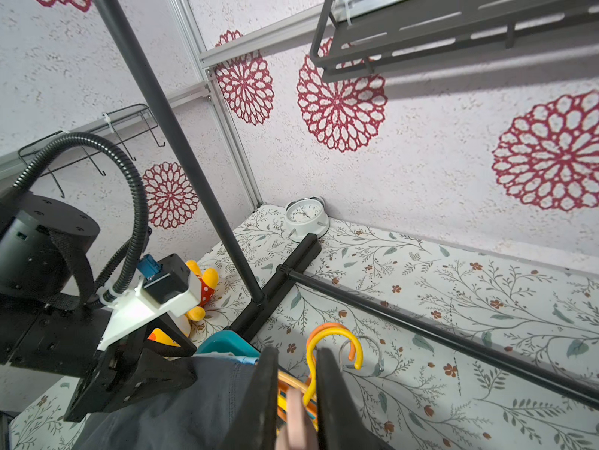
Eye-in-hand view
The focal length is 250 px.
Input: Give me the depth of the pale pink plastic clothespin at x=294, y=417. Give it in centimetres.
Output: Roughly 6.4 centimetres from the viewpoint.
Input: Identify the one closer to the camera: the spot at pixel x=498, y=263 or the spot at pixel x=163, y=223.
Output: Should be the spot at pixel x=498, y=263.
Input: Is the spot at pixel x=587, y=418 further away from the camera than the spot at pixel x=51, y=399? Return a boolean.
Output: false
